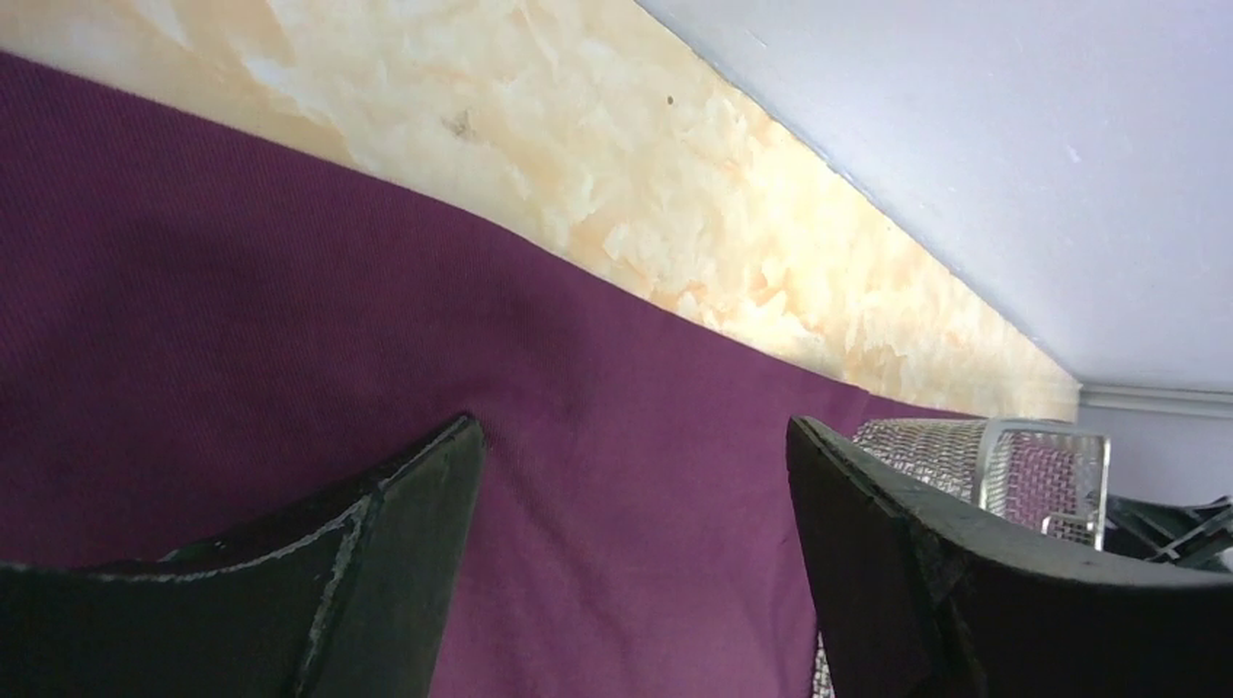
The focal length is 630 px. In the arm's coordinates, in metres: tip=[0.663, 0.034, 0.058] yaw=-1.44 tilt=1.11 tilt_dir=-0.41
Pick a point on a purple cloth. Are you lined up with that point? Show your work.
Purple cloth: pixel (263, 311)
Going straight down, the gripper lands at: (548, 421)
Error right in the picture: about -0.071 m
Error up in the picture: about 0.027 m
Picture right, in the arm's axes = (cos(yaw), sin(yaw)) = (cos(-1.44), sin(-1.44)) = (0.130, -0.991)
Picture up, in the arm's axes = (-sin(yaw), cos(yaw)) = (0.991, 0.130)
Move = error right * picture right + error up * picture up = -0.071 * (0.130, -0.991) + 0.027 * (0.991, 0.130) = (0.018, 0.074) m
New position = tip + move = (0.663, 0.034) + (0.018, 0.074) = (0.681, 0.108) m
Length of the move = sqrt(0.018^2 + 0.074^2) = 0.076 m
Lined up (within 0.02 m)? 0.076 >= 0.02, so no
